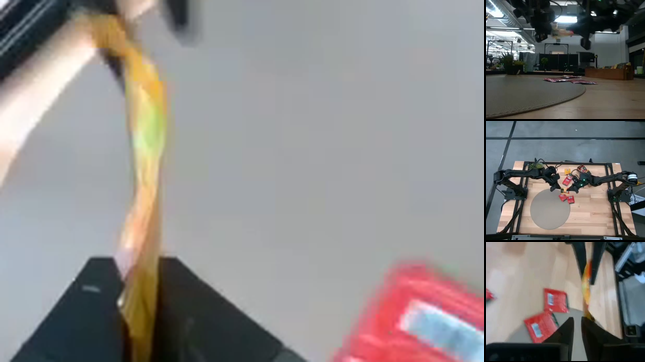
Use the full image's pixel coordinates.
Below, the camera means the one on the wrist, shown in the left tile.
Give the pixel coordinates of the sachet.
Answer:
(136,264)

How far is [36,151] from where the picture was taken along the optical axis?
1.661 ft

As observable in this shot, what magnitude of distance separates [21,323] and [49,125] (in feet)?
0.538

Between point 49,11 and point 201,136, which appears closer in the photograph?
point 201,136

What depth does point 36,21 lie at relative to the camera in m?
0.560

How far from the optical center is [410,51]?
0.329m

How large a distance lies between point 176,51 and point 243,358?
38.7 centimetres

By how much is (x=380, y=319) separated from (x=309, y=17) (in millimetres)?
176

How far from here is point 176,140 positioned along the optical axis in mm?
403

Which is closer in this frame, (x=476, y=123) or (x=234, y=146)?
(x=476, y=123)

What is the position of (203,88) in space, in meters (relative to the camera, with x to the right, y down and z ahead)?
(-0.024, -0.055, 0.410)

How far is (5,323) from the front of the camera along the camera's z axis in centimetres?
43.0

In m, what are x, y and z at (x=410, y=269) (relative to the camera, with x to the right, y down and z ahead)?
(0.060, 0.033, 0.276)

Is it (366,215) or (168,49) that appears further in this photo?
(168,49)

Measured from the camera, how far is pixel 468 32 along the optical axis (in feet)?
1.032

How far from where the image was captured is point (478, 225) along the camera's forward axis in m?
0.272

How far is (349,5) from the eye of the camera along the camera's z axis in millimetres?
366
